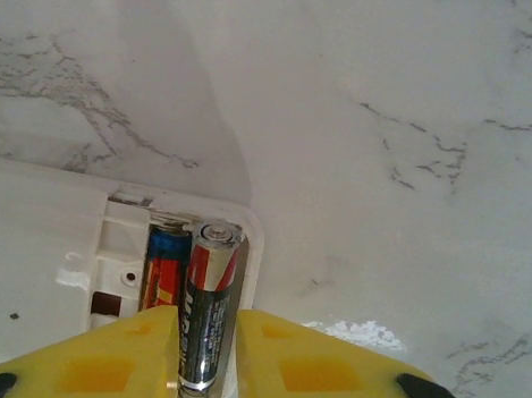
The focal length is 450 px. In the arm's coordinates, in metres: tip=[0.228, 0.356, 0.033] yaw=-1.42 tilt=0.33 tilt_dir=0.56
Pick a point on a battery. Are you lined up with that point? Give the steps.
Battery: pixel (217, 238)
Where the gripper would land: (212, 313)
Offset right in the image ≈ 0.001 m
Offset up in the image ≈ 0.017 m
Image right, in the arm's axes = (cos(yaw), sin(yaw)) = (cos(-1.42), sin(-1.42)) = (0.150, -0.989)
Image up, in the arm's axes = (-sin(yaw), cos(yaw)) = (0.989, 0.150)
Move = offset right × image right + offset up × image up = 0.001 × (0.150, -0.989) + 0.017 × (0.989, 0.150) = (0.017, 0.002) m
New position = tip + move = (0.228, 0.356) + (0.017, 0.002) = (0.245, 0.358) m
Distance to move = √(0.017² + 0.002²) = 0.017 m
Lined up (within 0.02 m)? 0.017 < 0.02, so yes
